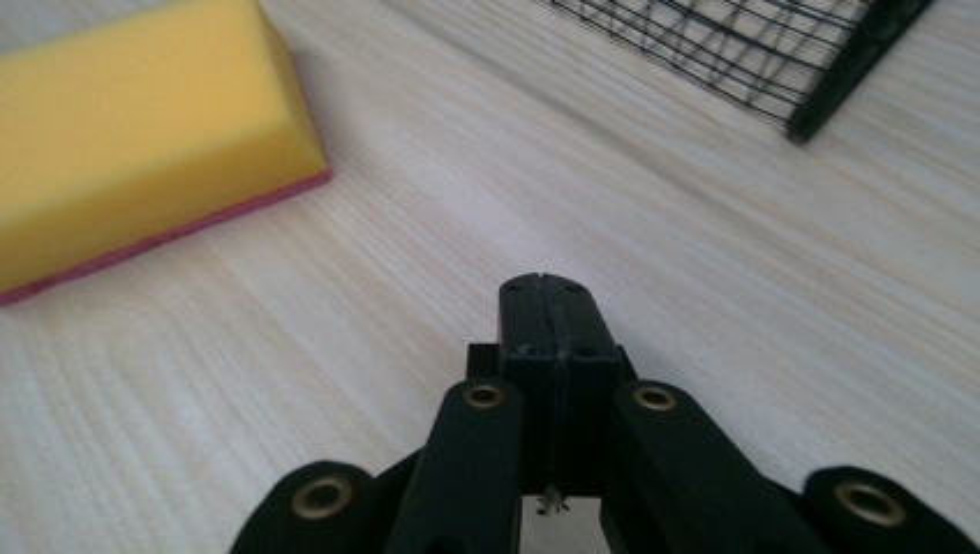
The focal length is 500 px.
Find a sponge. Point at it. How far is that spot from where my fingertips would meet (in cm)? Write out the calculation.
Where the fingertips would meet: at (528, 305), depth: about 11.2 cm
Sponge: at (158, 132), depth: about 13.6 cm
Forward = object depth - fingertip depth = 13.6 - 11.2 = 2.4 cm
Right of the fingertips: about -9.9 cm
Down from the fingertips: about -4.6 cm
Straight-line distance = sqrt(forward^2 + right^2 + down^2) = sqrt(2.4^2 + (-9.9)^2 + (-4.6)^2) = 11.2 cm
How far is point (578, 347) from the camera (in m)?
0.076
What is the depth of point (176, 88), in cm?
14.2
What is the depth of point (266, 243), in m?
0.153
